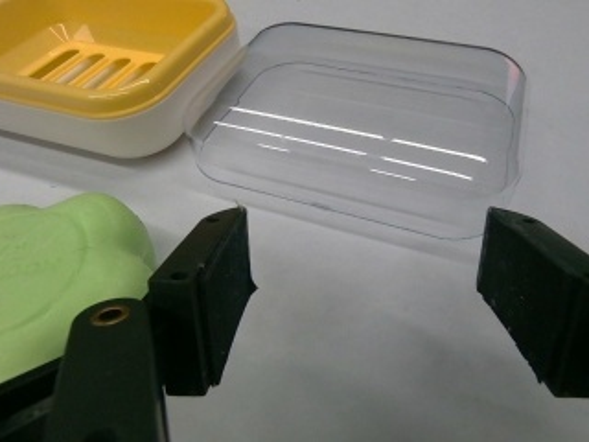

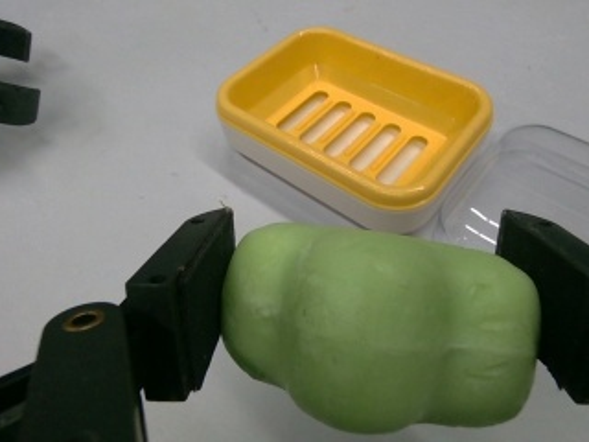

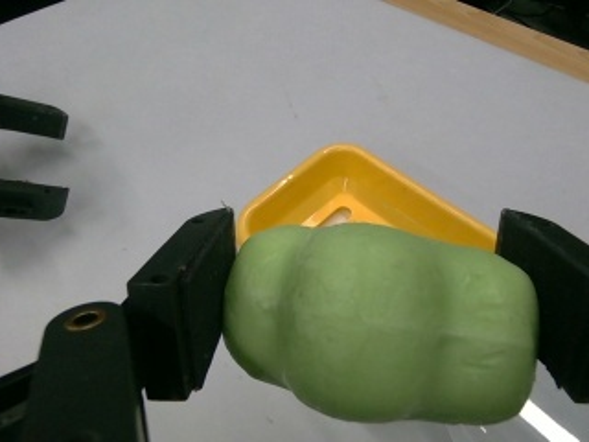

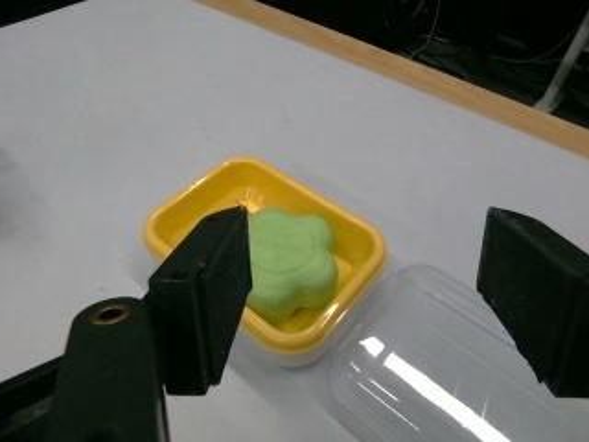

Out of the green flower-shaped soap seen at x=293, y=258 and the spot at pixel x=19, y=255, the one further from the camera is the spot at pixel x=19, y=255.
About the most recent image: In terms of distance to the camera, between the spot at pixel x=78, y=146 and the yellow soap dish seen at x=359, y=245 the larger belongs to the spot at pixel x=78, y=146.
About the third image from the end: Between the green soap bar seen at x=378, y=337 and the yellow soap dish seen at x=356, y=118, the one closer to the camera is the green soap bar.
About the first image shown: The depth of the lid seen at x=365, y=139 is 0.17 metres.
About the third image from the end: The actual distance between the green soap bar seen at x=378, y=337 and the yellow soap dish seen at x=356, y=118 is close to 0.19 metres.
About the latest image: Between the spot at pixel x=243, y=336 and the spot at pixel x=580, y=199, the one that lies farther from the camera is the spot at pixel x=580, y=199.
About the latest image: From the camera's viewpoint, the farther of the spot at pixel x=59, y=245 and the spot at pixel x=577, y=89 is the spot at pixel x=577, y=89.
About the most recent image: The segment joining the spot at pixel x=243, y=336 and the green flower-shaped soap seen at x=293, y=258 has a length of 0.06 metres.
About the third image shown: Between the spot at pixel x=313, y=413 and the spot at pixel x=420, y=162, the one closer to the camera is the spot at pixel x=313, y=413.
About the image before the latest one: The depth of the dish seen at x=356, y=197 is 0.25 metres.
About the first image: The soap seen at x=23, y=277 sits 0.10 metres from the camera.
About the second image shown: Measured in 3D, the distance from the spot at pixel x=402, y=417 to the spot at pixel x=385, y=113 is 0.20 metres.
